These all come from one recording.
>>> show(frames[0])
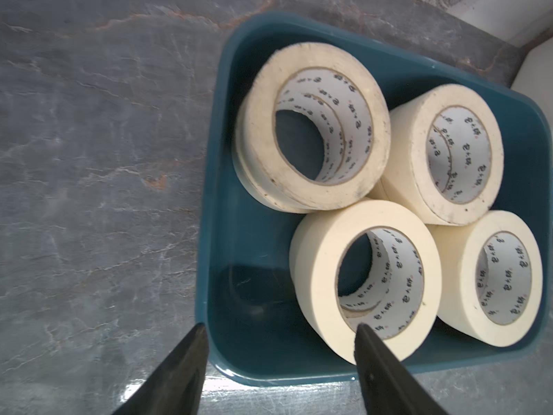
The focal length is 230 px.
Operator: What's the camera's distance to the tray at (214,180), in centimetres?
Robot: about 15.0 cm
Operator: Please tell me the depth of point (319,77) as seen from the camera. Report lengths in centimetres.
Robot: about 17.5 cm
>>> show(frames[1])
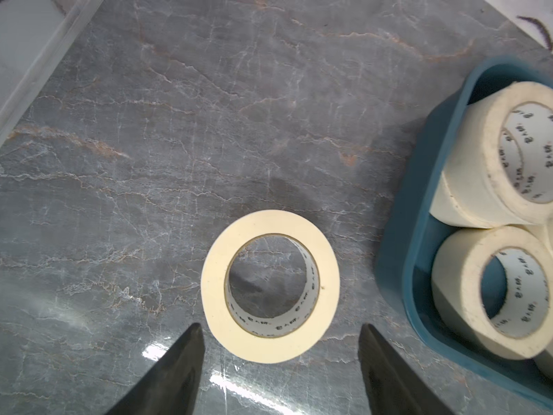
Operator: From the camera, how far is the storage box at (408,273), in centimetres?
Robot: about 17.2 cm
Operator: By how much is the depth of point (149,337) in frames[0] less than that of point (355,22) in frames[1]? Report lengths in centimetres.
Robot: 6.1 cm
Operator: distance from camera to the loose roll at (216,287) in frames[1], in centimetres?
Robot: about 18.5 cm
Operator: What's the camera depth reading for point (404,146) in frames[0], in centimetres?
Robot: about 18.8 cm
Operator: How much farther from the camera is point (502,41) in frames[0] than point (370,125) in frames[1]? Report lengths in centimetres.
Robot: 7.7 cm
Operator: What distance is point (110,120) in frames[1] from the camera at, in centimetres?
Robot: about 21.5 cm
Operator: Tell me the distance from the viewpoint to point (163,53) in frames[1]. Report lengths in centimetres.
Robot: about 22.7 cm
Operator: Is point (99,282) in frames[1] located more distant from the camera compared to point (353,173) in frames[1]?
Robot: nope
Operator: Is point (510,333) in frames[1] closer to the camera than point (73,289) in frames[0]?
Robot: nope
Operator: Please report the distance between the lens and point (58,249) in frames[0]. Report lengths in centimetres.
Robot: about 18.7 cm
